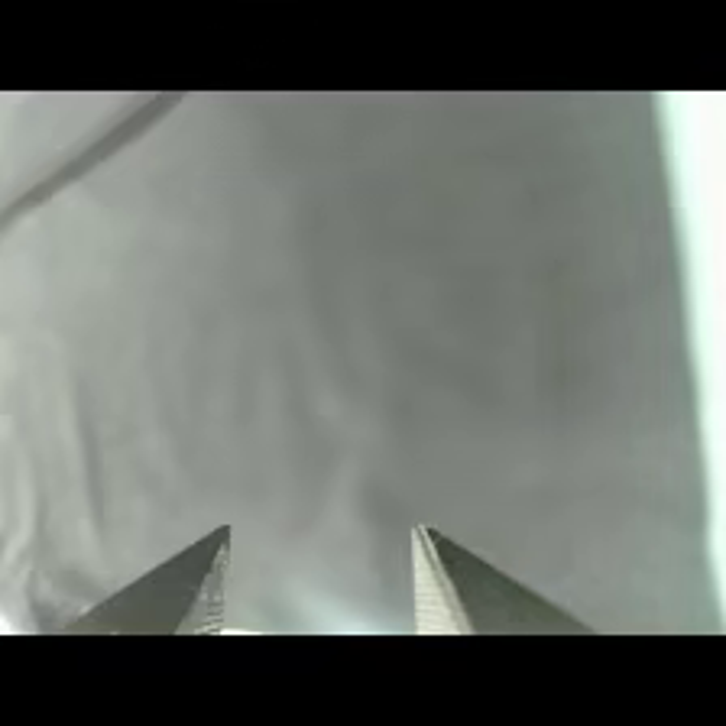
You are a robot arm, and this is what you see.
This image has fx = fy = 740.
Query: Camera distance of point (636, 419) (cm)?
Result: About 20.4 cm from the camera.
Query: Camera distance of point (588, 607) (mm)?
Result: The depth is 233 mm.
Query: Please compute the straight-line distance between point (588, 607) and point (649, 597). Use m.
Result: roughly 0.021 m
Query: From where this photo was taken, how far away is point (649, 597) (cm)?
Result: Approximately 21.8 cm.
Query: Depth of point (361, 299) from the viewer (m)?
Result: It's 0.259 m away.
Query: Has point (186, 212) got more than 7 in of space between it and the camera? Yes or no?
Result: yes
